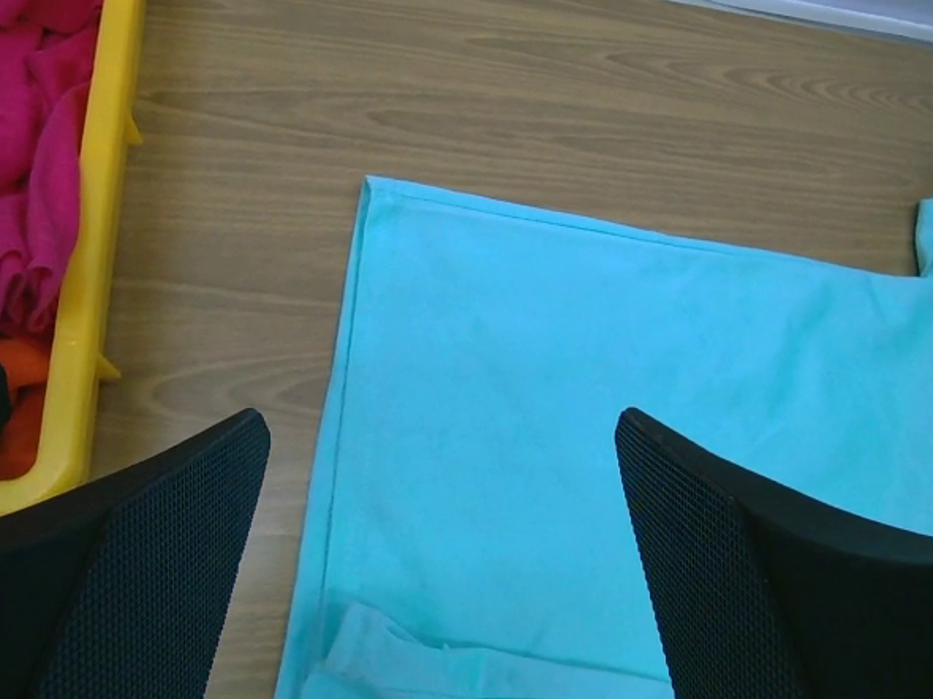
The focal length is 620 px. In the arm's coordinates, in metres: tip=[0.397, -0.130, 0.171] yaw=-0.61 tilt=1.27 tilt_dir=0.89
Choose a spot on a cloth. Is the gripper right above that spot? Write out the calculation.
Cloth: pixel (503, 326)
Going straight down, the gripper lands at: (378, 509)
Error right in the image ≈ 0.062 m
Error up in the image ≈ 0.097 m
Image right, in the arm's axes = (cos(yaw), sin(yaw)) = (cos(-0.61), sin(-0.61)) = (0.820, -0.573)
Image up, in the arm's axes = (-sin(yaw), cos(yaw)) = (0.573, 0.820)
Move = error right × image right + error up × image up = 0.062 × (0.820, -0.573) + 0.097 × (0.573, 0.820) = (0.106, 0.044) m
Goal = tip + move = (0.397, -0.130) + (0.106, 0.044) = (0.503, -0.086) m
Length of the move = √(0.106² + 0.044²) = 0.115 m
Lined up (within 0.02 m)? 0.115 ≥ 0.02, so no
